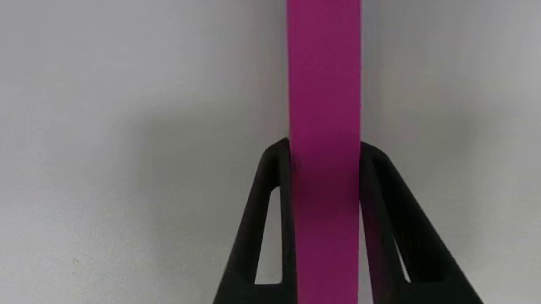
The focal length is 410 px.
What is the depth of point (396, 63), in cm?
12.4
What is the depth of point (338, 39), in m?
0.10
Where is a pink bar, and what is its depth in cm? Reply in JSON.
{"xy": [324, 138], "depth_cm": 11.1}
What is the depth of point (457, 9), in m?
0.12
